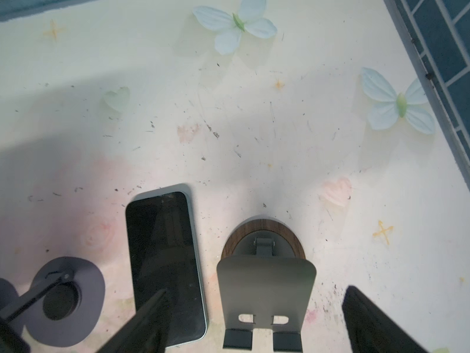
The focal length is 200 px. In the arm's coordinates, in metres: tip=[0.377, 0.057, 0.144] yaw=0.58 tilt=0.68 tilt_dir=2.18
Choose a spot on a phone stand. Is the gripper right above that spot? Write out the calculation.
Phone stand: at (265, 293)
Spot straight below the gripper: (254, 277)
Gap right in the picture: about 0.008 m
Gap up in the picture: about -0.014 m
Picture right, in the arm's axes = (cos(yaw), sin(yaw)) = (cos(0.58), sin(0.58)) = (0.836, 0.548)
Picture up, in the arm's axes = (-sin(yaw), cos(yaw)) = (-0.548, 0.836)
Move = gap right * picture right + gap up * picture up = 0.008 * (0.836, 0.548) + (-0.014) * (-0.548, 0.836) = (0.014, -0.007) m
Target = tip + move = (0.377, 0.057) + (0.014, -0.007) = (0.391, 0.050) m
Length of the move = sqrt(0.014^2 + (-0.007)^2) = 0.016 m
Lined up (within 0.02 m)? 0.016 < 0.02, so yes
